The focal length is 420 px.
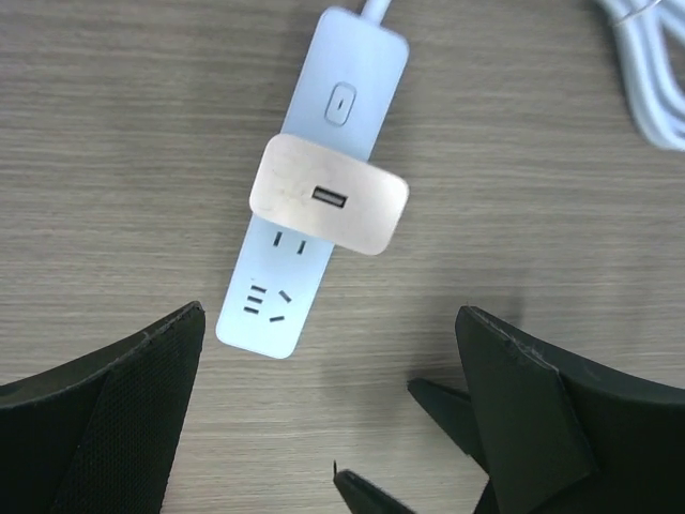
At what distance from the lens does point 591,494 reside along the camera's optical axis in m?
0.074

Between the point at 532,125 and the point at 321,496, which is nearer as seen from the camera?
the point at 532,125

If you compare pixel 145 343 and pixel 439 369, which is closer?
pixel 145 343

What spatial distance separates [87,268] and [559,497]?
9.57 inches

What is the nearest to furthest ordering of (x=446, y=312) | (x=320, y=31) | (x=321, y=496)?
(x=320, y=31) → (x=446, y=312) → (x=321, y=496)

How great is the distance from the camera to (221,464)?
27.9 centimetres

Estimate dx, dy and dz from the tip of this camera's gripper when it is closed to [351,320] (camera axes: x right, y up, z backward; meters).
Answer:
(0.008, -0.019, -0.109)

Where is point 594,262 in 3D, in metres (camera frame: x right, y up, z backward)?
(0.158, -0.002, -0.263)

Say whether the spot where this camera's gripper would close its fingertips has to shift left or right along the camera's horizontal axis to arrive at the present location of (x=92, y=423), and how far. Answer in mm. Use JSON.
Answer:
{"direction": "left", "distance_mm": 44}

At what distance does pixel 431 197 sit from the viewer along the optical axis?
0.790ft

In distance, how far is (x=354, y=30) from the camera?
0.608ft

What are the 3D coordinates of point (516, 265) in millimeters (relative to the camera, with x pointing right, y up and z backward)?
(106, -3, -258)

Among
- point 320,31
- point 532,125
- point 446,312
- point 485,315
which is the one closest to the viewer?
point 485,315

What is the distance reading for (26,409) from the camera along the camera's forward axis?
2.44 inches

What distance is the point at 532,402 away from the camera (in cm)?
9.2

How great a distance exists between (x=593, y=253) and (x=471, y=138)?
110 millimetres

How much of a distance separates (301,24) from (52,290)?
0.651 feet

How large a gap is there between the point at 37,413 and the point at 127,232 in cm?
18.4

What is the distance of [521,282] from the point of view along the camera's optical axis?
0.859 feet

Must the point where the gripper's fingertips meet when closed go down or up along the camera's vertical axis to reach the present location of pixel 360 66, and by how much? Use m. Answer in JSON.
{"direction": "up", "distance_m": 0.106}

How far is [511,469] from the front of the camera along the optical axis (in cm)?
10.4

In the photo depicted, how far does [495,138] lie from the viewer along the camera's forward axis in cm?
23.4

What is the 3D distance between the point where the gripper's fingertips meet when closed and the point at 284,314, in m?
0.079

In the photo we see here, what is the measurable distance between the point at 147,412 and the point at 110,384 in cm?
2.0

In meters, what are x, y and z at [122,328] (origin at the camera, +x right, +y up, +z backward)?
(-0.130, -0.040, -0.245)

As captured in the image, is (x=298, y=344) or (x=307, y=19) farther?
(x=298, y=344)

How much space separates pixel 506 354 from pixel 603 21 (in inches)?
8.42
